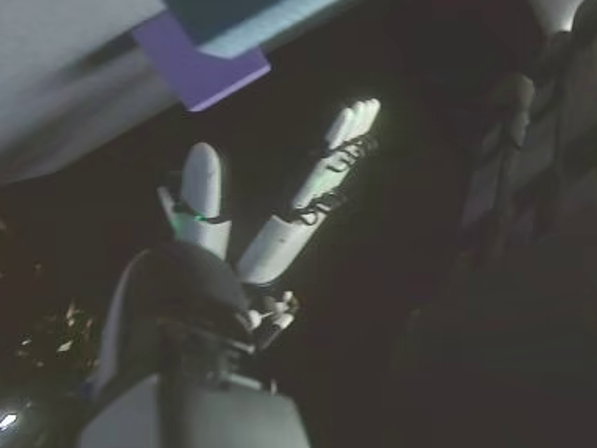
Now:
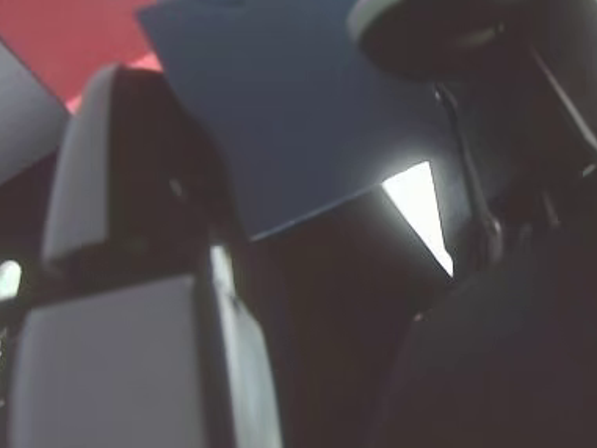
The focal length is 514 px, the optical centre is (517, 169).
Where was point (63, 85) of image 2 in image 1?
out of view
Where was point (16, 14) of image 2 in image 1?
out of view
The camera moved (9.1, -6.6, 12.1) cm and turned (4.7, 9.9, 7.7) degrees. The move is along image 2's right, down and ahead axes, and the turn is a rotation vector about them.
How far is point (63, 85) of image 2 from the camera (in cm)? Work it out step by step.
Same point in image 1: out of view, so can't triangulate
Depth ≈ 21.8 cm
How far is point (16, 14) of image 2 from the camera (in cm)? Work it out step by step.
Same point in image 1: out of view, so can't triangulate
Depth ≈ 21.0 cm
